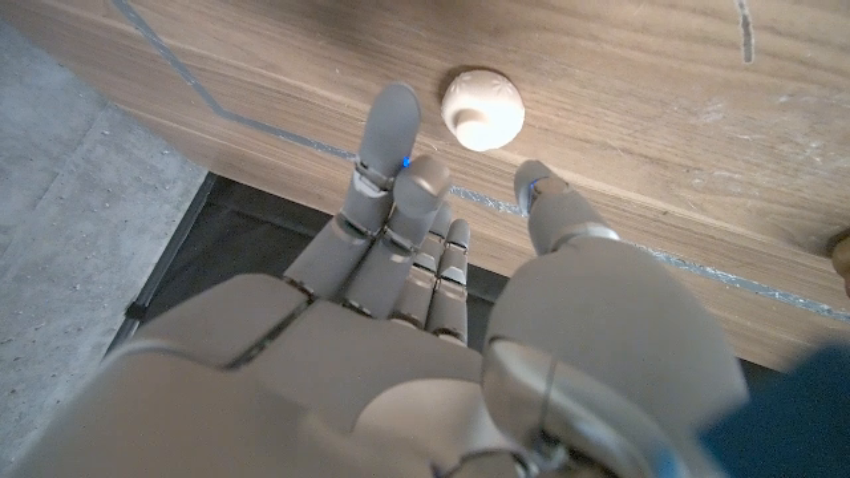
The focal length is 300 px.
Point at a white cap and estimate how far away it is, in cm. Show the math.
Location: (482, 101)
Endpoints: (457, 77), (509, 141)
Apparent size = √((509 - 457)² + (141 - 77)²) = 82 px
Physical size ≈ 4.5 cm
Depth = focal length × physical size / apparent size = 300 × 4.5 / 82 = 16.5 cm
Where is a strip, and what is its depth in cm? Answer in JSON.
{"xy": [680, 264], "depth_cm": 29.3}
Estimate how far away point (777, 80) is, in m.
0.124
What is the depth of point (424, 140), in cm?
24.5
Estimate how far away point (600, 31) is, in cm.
12.9
